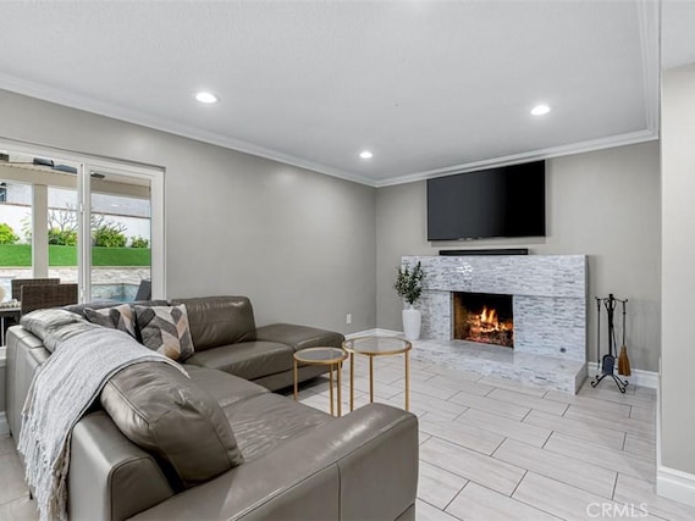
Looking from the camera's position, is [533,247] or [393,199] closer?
[533,247]

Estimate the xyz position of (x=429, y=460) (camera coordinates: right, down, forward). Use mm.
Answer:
(514, 1251, 2294)

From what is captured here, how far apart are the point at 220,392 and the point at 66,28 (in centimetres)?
221

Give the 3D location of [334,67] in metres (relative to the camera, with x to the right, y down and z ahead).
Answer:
(-0.08, -1.27, 2.43)

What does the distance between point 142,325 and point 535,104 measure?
3.57m

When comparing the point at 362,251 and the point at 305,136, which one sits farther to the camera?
the point at 362,251

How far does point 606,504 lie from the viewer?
183 centimetres

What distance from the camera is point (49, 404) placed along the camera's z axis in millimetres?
1345

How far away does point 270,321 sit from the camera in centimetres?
435

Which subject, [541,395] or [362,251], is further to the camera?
[362,251]

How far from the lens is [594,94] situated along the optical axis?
272cm

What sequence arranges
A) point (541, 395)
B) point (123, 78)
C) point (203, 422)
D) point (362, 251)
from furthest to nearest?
point (362, 251) > point (541, 395) > point (123, 78) > point (203, 422)

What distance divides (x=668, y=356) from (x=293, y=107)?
3043mm

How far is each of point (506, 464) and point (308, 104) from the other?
2.93 metres

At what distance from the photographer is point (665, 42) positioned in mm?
1664

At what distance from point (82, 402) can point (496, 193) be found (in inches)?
173

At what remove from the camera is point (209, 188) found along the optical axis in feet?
12.5

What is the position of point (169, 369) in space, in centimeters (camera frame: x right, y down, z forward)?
(-59, 36, 126)

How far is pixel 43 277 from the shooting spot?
2964 millimetres

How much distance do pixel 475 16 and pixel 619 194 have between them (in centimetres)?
285

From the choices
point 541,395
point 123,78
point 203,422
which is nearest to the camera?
point 203,422

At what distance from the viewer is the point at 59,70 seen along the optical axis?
256 cm

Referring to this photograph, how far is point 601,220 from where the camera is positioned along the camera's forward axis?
3789 millimetres
